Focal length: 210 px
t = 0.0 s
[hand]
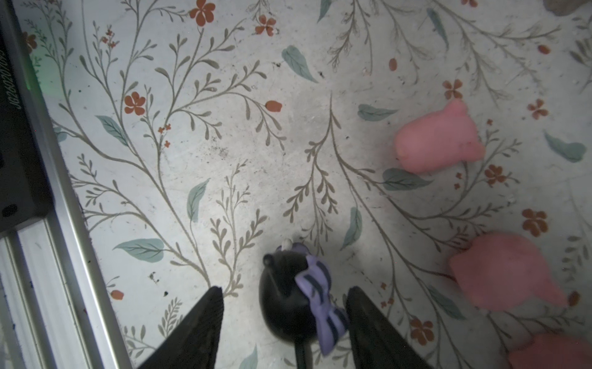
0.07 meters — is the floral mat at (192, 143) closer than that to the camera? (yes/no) No
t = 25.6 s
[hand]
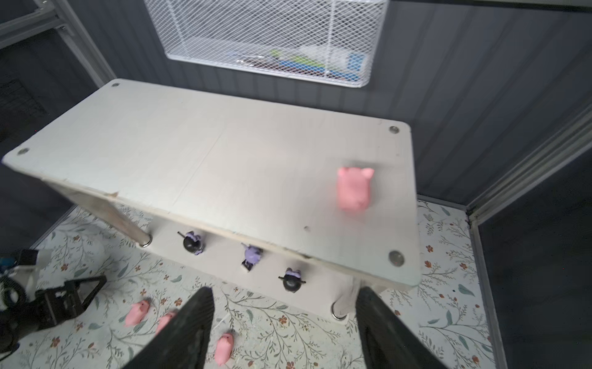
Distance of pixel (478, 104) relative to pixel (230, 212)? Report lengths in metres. Around 0.509 meters, point to point.
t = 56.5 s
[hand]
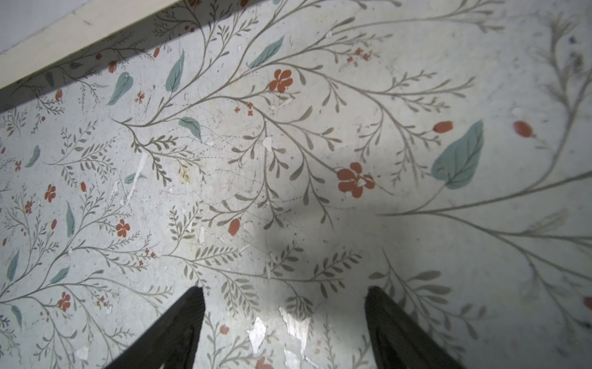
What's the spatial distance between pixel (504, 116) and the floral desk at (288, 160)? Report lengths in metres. approx 0.107 meters
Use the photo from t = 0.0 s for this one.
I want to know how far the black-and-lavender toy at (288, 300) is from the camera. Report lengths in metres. Around 0.082 meters.
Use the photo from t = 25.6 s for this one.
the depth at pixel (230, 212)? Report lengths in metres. Around 0.207 meters.
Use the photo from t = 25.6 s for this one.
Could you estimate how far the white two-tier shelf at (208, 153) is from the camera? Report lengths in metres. That's 0.257 meters.
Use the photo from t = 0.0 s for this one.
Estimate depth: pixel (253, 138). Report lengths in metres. Depth: 0.140 meters.
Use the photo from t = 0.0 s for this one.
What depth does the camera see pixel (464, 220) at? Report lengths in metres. Close to 0.132 meters.
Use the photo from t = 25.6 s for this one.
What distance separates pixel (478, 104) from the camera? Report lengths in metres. Pixel (478, 104) sits about 0.408 meters away.
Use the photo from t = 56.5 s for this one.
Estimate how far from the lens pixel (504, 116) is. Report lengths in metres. Roughly 0.097 meters.
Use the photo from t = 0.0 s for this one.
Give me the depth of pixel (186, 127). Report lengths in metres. Looks like 0.143 meters.
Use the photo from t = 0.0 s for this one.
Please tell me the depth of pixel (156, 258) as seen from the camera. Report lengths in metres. 0.138 meters, roughly.
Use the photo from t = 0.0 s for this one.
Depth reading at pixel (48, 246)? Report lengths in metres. 0.141 meters, roughly.
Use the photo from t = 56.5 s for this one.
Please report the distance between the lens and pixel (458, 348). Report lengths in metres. That's 0.094 meters.
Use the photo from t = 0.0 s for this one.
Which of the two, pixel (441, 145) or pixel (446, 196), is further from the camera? Pixel (446, 196) is the more distant one.
